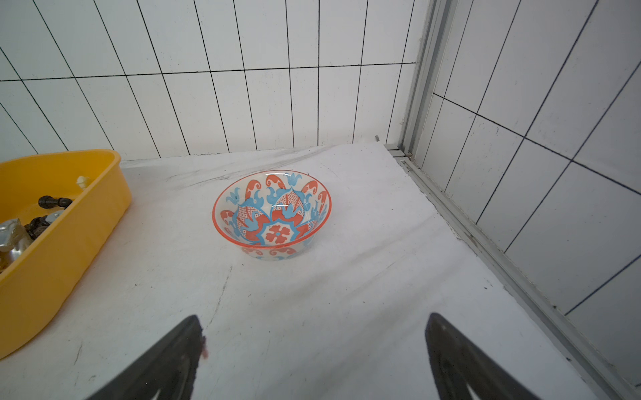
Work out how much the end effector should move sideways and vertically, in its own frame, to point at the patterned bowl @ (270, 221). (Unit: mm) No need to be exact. left by 53, then down by 60
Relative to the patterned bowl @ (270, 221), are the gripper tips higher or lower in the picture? lower
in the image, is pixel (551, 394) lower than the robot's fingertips yes
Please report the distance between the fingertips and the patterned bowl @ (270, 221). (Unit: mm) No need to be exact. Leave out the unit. 193
